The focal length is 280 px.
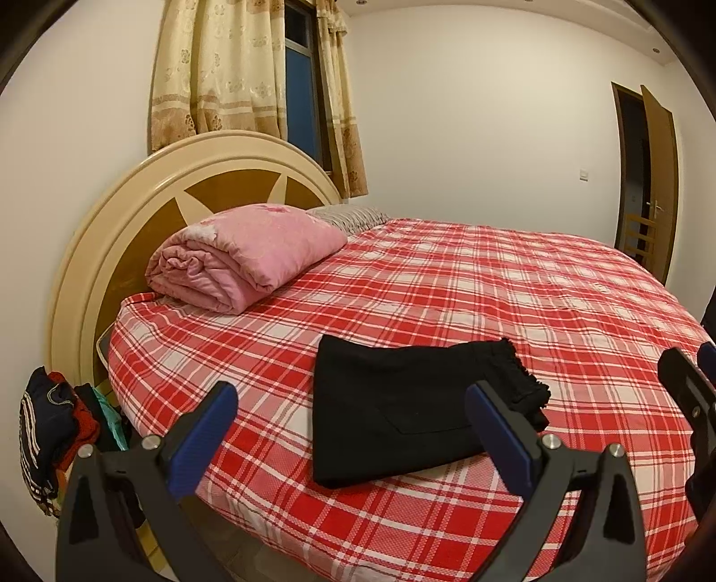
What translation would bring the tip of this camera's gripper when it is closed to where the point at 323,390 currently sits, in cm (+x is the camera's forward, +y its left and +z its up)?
(22.2, 3.5, -7.8)

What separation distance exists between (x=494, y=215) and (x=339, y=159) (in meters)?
1.307

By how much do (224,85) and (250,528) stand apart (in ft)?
4.960

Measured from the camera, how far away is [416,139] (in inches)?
74.09

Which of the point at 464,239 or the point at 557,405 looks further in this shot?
the point at 464,239

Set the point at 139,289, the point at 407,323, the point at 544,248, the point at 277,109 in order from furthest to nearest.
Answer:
the point at 277,109 > the point at 544,248 > the point at 139,289 > the point at 407,323

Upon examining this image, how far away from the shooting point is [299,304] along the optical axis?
2.140ft

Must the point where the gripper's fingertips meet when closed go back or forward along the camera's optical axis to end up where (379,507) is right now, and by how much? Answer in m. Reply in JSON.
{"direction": "forward", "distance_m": 0.110}

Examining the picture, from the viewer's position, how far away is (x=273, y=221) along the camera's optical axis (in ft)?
2.364

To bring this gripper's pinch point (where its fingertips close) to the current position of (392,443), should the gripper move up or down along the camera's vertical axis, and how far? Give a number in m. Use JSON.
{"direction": "down", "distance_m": 0.120}

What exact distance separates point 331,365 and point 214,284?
1.279 feet

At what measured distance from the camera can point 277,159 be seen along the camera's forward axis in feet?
4.087

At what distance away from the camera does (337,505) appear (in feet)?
0.814

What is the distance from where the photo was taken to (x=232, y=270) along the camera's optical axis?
601mm

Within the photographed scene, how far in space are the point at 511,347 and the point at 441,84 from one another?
7.766 ft

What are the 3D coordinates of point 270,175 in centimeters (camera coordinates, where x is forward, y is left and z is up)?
(122.9, 40.4, 65.8)

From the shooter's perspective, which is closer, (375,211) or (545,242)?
(545,242)

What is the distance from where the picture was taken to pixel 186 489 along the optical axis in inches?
2.42

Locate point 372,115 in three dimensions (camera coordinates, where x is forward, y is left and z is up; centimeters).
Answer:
(186.8, -18.1, 157.7)

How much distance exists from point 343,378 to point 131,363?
0.479m

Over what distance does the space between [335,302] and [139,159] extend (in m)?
0.900

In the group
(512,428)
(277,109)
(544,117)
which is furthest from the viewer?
(544,117)

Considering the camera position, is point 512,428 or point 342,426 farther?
point 342,426

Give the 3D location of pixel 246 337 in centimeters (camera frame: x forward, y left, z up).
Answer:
(53.1, 21.1, -6.5)

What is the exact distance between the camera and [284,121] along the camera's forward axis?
1.279 m

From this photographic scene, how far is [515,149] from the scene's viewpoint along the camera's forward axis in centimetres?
170.0

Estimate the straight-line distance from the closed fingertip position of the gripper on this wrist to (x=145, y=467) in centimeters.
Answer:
9.9
